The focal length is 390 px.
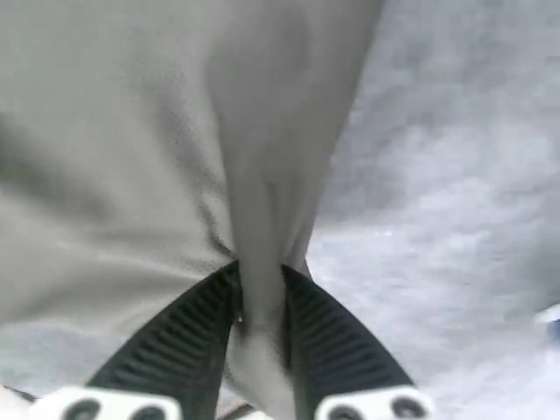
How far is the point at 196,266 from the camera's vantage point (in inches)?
6.25

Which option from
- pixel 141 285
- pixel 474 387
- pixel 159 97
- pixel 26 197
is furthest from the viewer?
pixel 474 387

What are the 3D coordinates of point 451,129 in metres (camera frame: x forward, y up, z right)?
(0.135, 0.027, 0.055)

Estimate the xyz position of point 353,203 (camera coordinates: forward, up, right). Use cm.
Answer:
(15.5, 0.3, 2.6)

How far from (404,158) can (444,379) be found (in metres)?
0.16

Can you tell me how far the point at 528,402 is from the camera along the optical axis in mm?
260

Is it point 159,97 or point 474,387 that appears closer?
point 159,97

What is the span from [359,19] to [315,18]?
0.01m

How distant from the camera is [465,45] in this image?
4.61 inches

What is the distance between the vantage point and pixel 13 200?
0.14 meters

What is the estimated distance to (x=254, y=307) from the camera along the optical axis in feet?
0.40

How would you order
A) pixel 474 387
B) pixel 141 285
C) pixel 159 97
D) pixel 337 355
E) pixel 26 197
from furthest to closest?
pixel 474 387
pixel 141 285
pixel 26 197
pixel 159 97
pixel 337 355

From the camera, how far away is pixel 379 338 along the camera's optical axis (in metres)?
0.21

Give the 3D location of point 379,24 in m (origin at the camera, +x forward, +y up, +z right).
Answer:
(0.113, 0.053, 0.026)

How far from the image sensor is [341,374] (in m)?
0.09

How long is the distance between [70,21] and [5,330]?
0.17 meters

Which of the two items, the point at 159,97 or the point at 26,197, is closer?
the point at 159,97

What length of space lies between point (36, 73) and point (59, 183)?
3.8cm

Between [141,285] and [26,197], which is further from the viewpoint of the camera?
[141,285]

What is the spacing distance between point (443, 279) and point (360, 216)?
57 mm

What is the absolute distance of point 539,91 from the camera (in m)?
0.13

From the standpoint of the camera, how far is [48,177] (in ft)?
0.44
